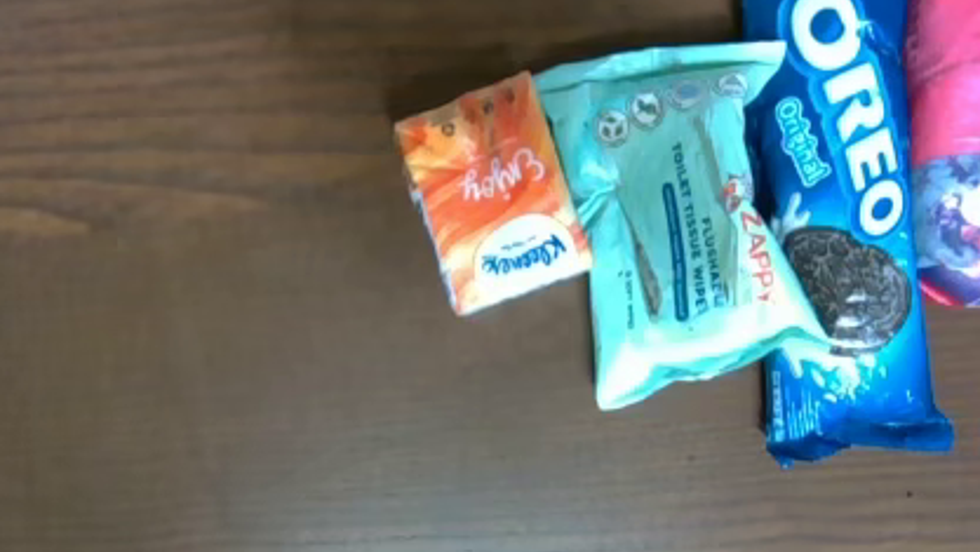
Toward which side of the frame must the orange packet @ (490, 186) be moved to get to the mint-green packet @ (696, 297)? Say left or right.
Right
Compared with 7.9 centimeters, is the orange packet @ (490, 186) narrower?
Yes
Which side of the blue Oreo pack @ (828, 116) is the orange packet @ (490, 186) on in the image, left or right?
Left
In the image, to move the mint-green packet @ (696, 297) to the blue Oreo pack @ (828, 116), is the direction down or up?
Up
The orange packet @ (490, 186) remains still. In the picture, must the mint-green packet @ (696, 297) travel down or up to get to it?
Up
